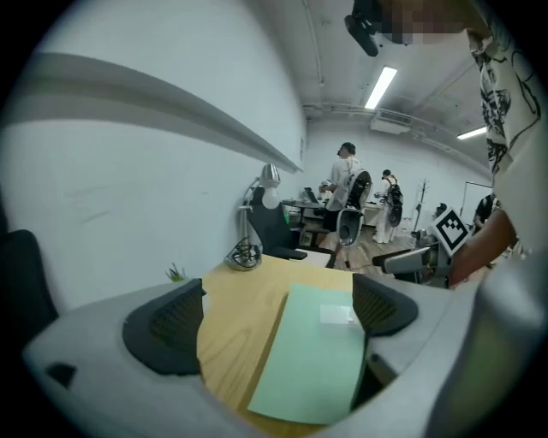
Distance of the spot at (311, 162) from the lens? I need it in mm. Leave out the unit.
Answer: 3621
Which lies at the greater depth: the spot at (217, 180) or the white card near (338, 316)?
Answer: spot at (217, 180)
What's the length of the vector from the white card near (338, 316) to the spot at (208, 239)? I need it in mm. Leave out the unit.
Answer: 895
